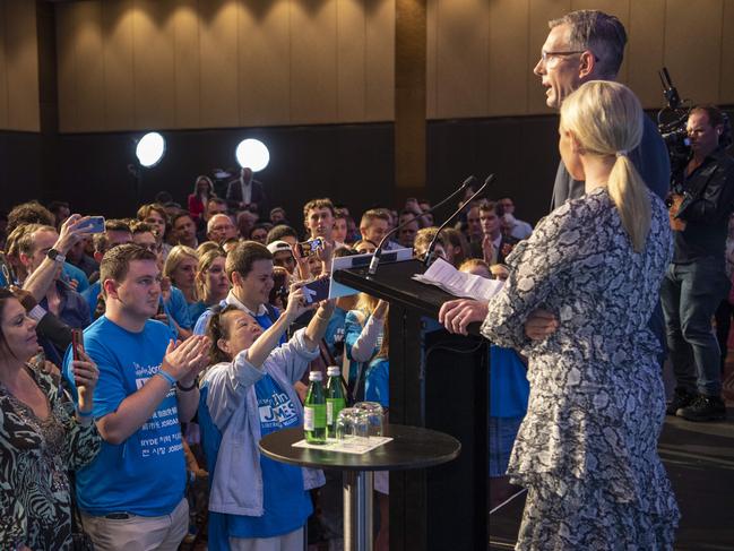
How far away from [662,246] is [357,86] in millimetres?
12146

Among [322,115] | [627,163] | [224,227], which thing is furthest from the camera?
[322,115]

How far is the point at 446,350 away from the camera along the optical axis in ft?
9.03

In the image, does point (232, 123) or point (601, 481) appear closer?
point (601, 481)

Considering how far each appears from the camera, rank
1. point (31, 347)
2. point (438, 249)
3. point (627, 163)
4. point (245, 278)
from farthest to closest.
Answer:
point (438, 249) > point (245, 278) > point (31, 347) > point (627, 163)

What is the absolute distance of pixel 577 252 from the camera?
80.3 inches

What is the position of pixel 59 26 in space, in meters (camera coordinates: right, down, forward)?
(-5.34, -4.32, 16.14)

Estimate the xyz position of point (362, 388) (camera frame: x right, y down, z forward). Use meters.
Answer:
(-0.02, 0.48, 3.97)

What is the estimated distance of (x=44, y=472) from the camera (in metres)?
2.53

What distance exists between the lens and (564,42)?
265 cm

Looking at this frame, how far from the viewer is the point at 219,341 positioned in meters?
3.31

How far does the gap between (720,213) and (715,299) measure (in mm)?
544

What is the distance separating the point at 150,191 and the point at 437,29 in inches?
214

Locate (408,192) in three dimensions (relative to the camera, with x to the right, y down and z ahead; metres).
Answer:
(0.61, -1.21, 13.62)

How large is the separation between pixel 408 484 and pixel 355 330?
1.61 m

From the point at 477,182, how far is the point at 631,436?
10.8 metres

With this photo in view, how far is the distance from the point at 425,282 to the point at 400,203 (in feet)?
36.9

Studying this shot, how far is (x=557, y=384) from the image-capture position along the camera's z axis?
2.09 metres

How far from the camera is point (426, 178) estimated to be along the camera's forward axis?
13.6 m

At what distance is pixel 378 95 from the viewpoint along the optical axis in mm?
13836

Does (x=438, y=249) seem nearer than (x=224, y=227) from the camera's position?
Yes

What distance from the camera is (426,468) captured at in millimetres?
2547
